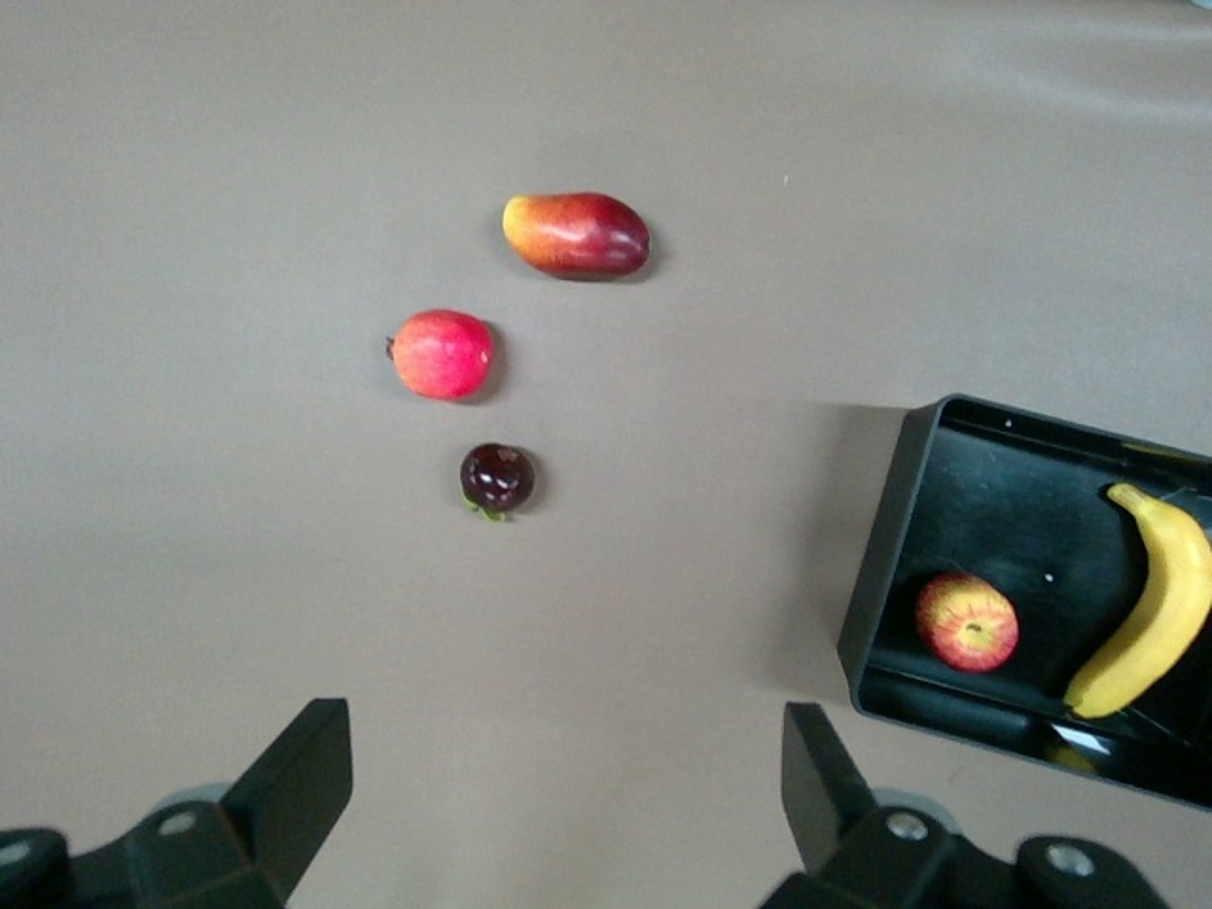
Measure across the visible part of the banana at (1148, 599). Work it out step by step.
True size: about 16.0 cm
Edge pixels: (1128, 702), (1168, 504)
Size in pixels = sqrt((1168 - 1128)^2 + (702 - 504)^2) = 202 px
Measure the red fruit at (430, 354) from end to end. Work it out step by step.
True size: about 8.2 cm
Edge pixels: (389, 354), (491, 354)
Size in pixels = 491 - 389 = 102 px
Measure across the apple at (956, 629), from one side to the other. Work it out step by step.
True size: about 6.8 cm
Edge pixels: (935, 652), (997, 589)
Size in pixels = sqrt((997 - 935)^2 + (652 - 589)^2) = 88 px
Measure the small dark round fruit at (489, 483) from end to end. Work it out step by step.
True size: about 6.1 cm
Edge pixels: (470, 504), (522, 451)
Size in pixels = sqrt((522 - 470)^2 + (504 - 451)^2) = 74 px
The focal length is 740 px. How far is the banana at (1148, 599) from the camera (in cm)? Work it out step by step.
Depth = focal length * true size / size in pixels = 740 * 16.0 / 202 = 58.6 cm
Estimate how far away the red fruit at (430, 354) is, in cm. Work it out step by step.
Depth = focal length * true size / size in pixels = 740 * 8.2 / 102 = 59.5 cm
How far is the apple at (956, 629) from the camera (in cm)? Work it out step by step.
Depth = focal length * true size / size in pixels = 740 * 6.8 / 88 = 57.2 cm
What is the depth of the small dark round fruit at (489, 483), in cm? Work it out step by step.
Depth = focal length * true size / size in pixels = 740 * 6.1 / 74 = 61.0 cm
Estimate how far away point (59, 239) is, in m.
0.674
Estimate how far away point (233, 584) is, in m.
0.682
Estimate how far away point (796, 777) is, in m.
0.139
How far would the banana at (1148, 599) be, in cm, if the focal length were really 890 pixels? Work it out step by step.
Depth = focal length * true size / size in pixels = 890 * 16.0 / 202 = 70.5 cm
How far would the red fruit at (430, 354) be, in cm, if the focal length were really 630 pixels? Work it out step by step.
Depth = focal length * true size / size in pixels = 630 * 8.2 / 102 = 50.6 cm
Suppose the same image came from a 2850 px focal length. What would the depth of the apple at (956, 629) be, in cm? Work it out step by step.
Depth = focal length * true size / size in pixels = 2850 * 6.8 / 88 = 220.2 cm
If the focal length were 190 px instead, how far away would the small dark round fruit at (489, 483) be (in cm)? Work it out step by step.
Depth = focal length * true size / size in pixels = 190 * 6.1 / 74 = 15.7 cm
